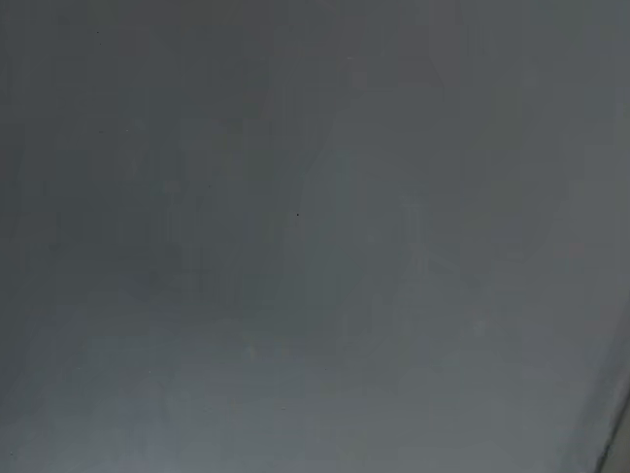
Of the spot at pixel (553, 412) and the spot at pixel (381, 214), which is a longer way from the camera?
The spot at pixel (553, 412) is further away.

I need to know which is nearer the camera, the spot at pixel (356, 23) or the spot at pixel (526, 199).
I'd say the spot at pixel (356, 23).

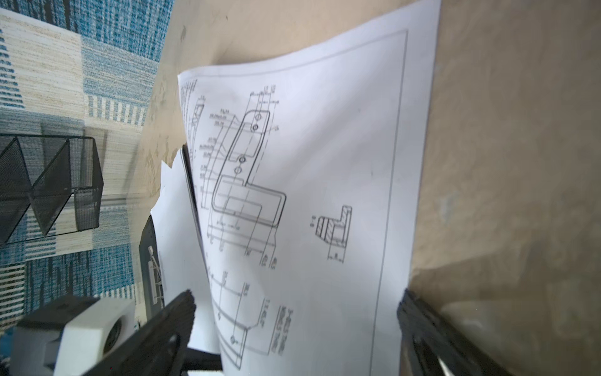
Of the spot at pixel (102, 303) and the spot at pixel (117, 151), which is a longer way from the camera?
The spot at pixel (117, 151) is further away.

I need to know which is nearer the camera, the spot at pixel (119, 349) or the spot at pixel (359, 249).
I'd say the spot at pixel (119, 349).

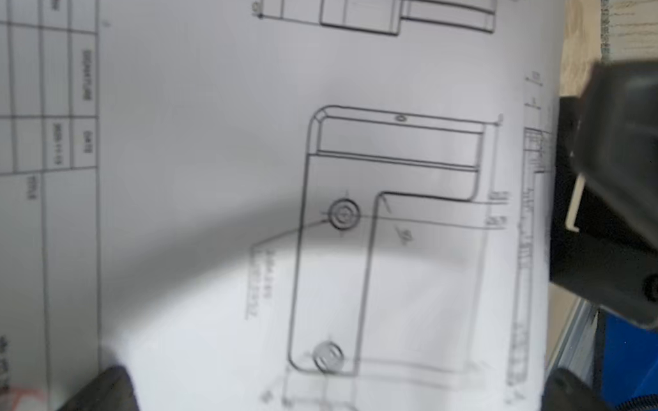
Of the spot at pixel (303, 388) and the spot at pixel (189, 241), which is a longer way from the camera?
The spot at pixel (303, 388) is further away.

I need to know which is nearer the camera, the spot at pixel (39, 388) or the spot at pixel (308, 333).
I'd say the spot at pixel (39, 388).

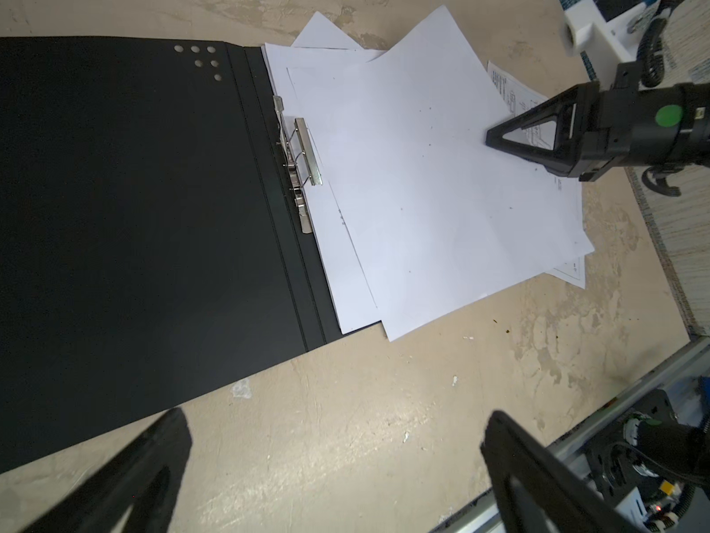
Of the spot at pixel (119, 157) and the spot at pixel (679, 301), which is a longer way from the camera?
The spot at pixel (679, 301) is further away.

I need to know which is nearer the camera, the spot at pixel (366, 186) or the spot at pixel (300, 308).
I'd say the spot at pixel (300, 308).

